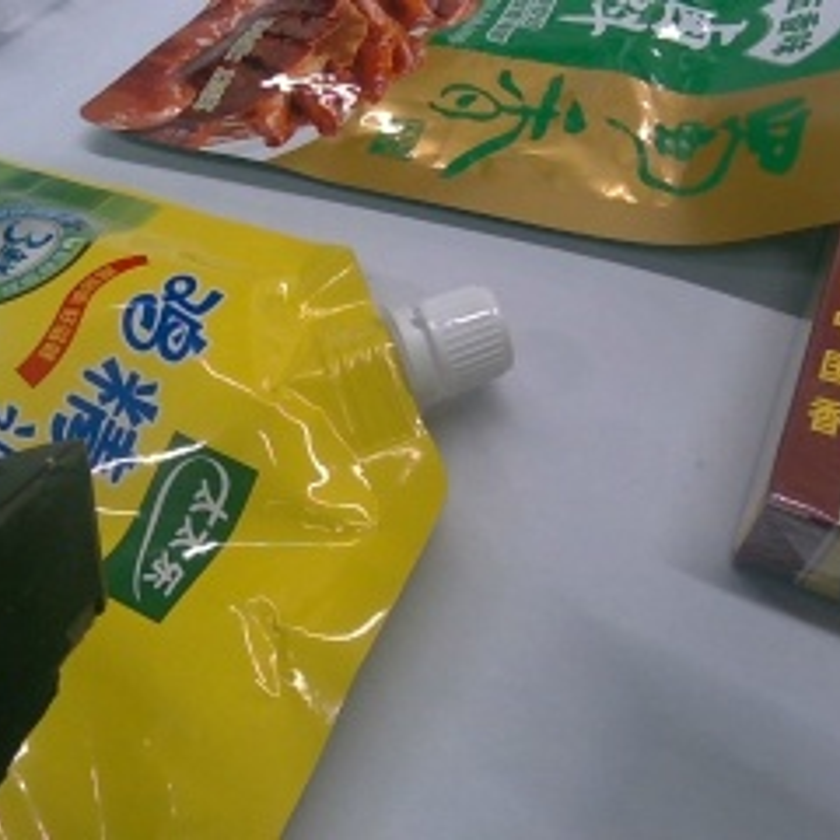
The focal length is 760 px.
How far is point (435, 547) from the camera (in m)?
0.150
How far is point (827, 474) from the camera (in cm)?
12.2
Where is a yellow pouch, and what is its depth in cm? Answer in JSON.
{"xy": [12, 309], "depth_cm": 16.5}
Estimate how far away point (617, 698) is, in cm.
13.0
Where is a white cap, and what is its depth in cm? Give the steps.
Location: (453, 344)
Endpoints: (404, 360), (505, 328)
Apparent size = √((505 - 404)² + (360 - 328)²) = 106 px
Physical size ≈ 2.1 cm
Distance = focal length · physical size / apparent size = 760 · 2.1 / 106 = 15.1 cm
